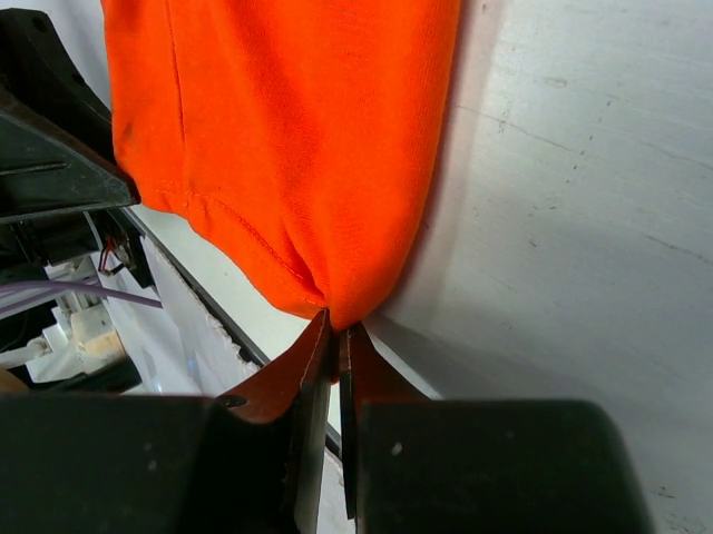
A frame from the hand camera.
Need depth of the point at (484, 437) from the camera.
1.2 inches

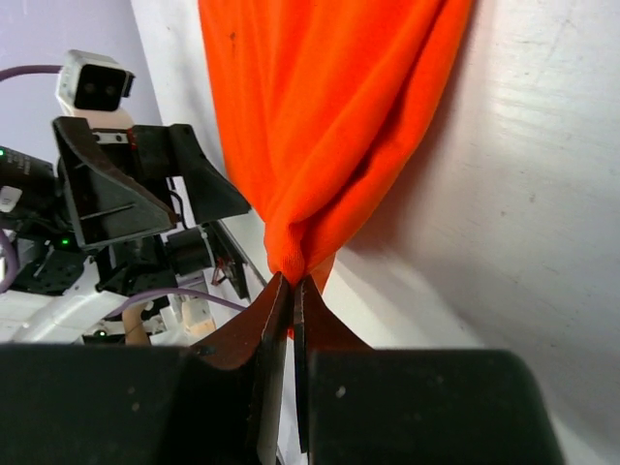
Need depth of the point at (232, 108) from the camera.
9.6 inches

